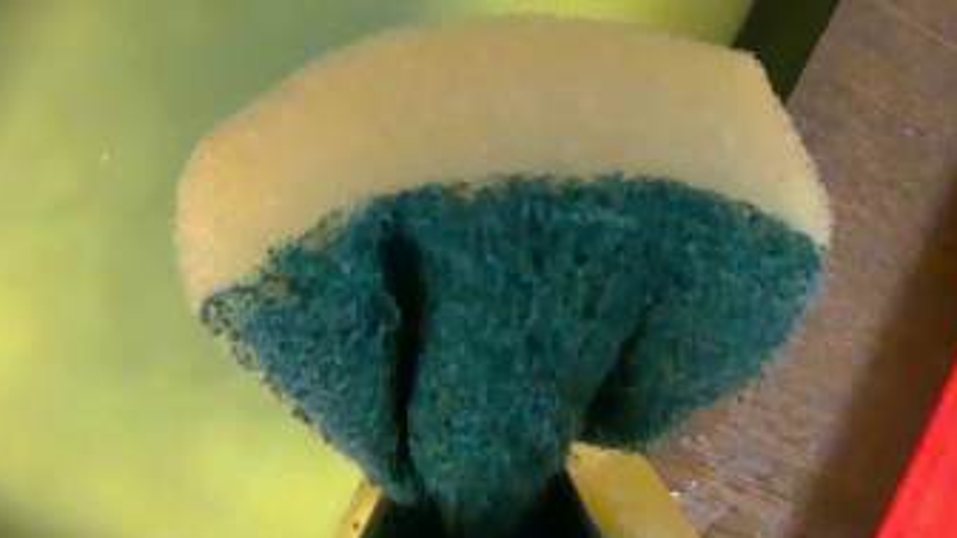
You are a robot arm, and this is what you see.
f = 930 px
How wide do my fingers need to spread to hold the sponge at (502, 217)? Approx. 4.3 cm
